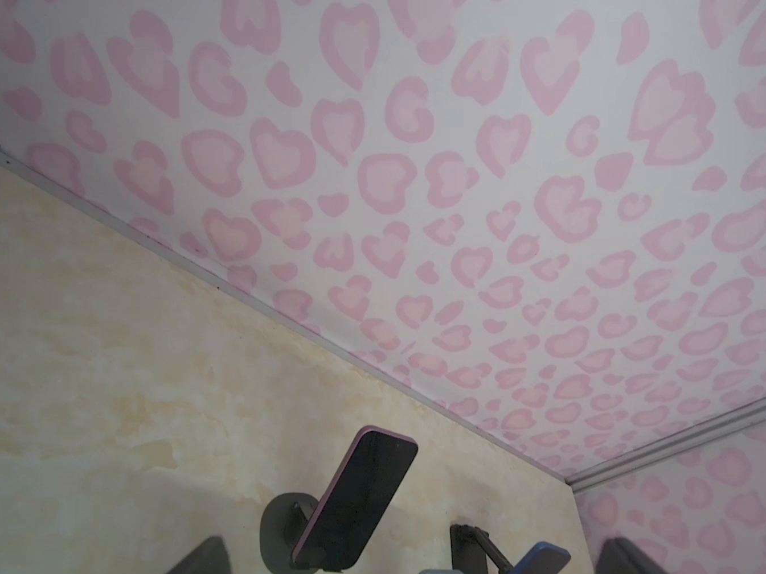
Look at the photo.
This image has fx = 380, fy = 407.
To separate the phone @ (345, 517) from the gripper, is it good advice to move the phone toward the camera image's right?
No.
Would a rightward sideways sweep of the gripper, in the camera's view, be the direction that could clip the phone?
No.
